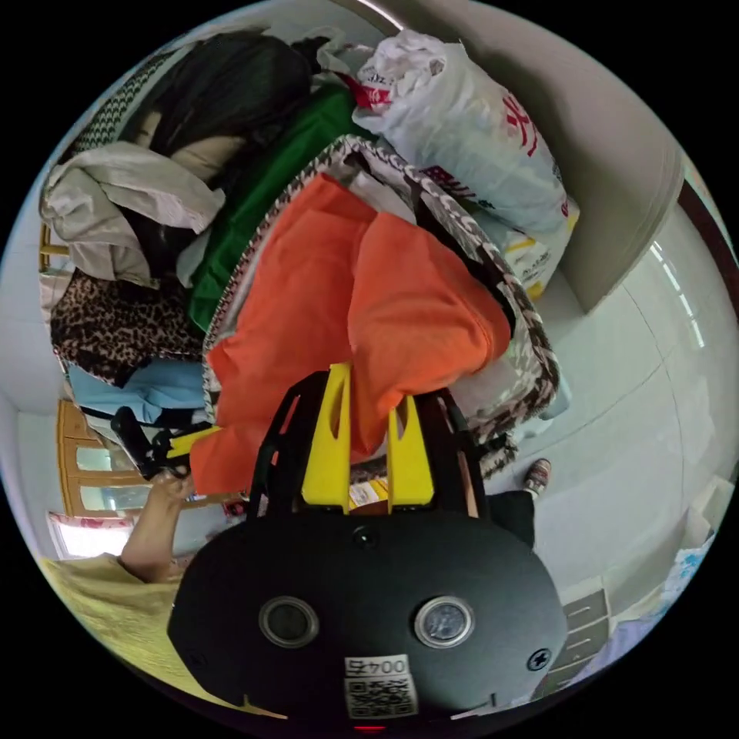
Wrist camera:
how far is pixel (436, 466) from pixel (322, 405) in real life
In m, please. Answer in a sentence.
distance from pixel (322, 405) to pixel (436, 466) is roughly 0.051 metres
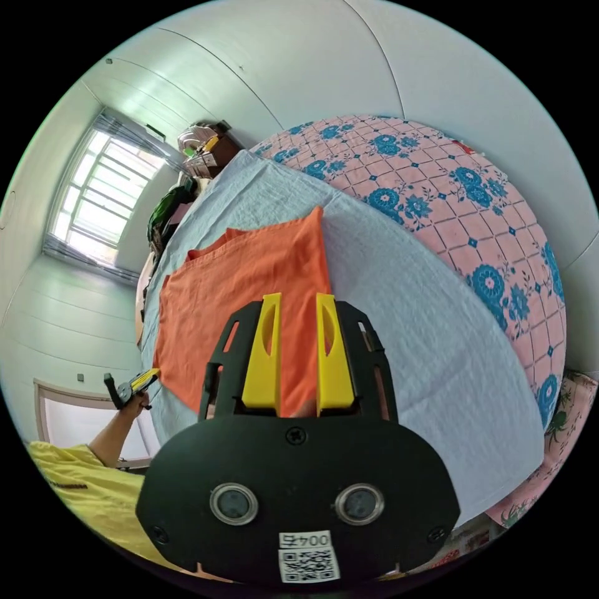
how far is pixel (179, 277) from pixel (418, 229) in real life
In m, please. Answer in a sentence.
distance from pixel (418, 229) to pixel (179, 277) is roughly 0.538 metres
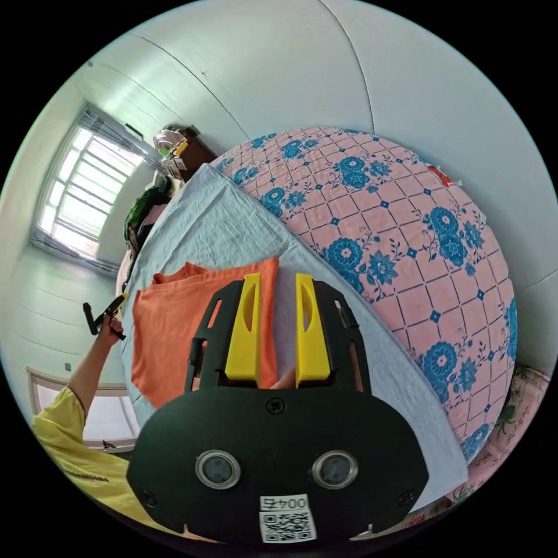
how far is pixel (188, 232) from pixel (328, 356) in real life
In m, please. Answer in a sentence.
distance from pixel (328, 356) to pixel (188, 232) is roughly 0.419 metres
